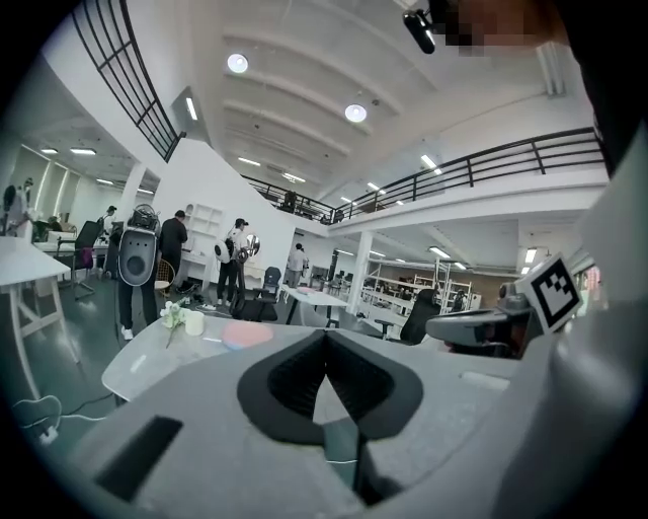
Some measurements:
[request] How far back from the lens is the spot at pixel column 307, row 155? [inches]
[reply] 251.5 inches
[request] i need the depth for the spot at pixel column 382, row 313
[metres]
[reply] 3.608 metres
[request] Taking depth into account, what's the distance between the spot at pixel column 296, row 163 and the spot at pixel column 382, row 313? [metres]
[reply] 7.597 metres
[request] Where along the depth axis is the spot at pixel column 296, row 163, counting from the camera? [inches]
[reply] 276.7 inches
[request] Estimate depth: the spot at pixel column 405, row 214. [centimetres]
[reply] 311.0 centimetres
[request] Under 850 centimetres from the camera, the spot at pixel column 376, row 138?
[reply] yes
